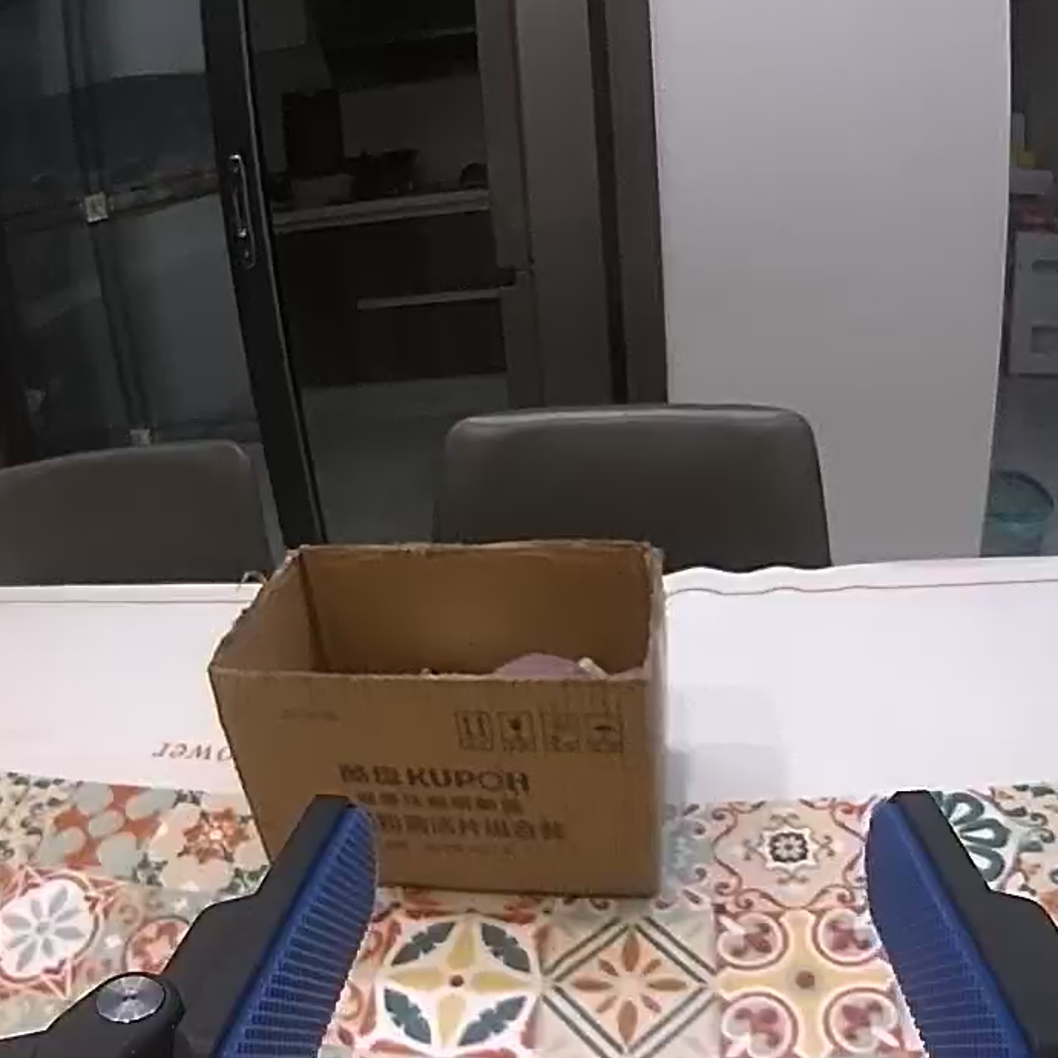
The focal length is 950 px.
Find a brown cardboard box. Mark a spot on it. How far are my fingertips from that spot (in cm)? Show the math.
Where the fingertips would meet: pixel (626, 821), depth ≈ 12.9 cm
Brown cardboard box: pixel (353, 683), depth ≈ 44.4 cm
Ahead = object depth − fingertip depth = 44.4 − 12.9 = 31.5 cm
Right of the fingertips ≈ -13.0 cm
Down from the fingertips ≈ 2.3 cm
Total distance = √(ahead² + right² + down²) = √(31.5² + (-13.0)² + 2.3²) = 34.2 cm
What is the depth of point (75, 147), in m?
1.51
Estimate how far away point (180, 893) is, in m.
0.51
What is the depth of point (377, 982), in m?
0.46
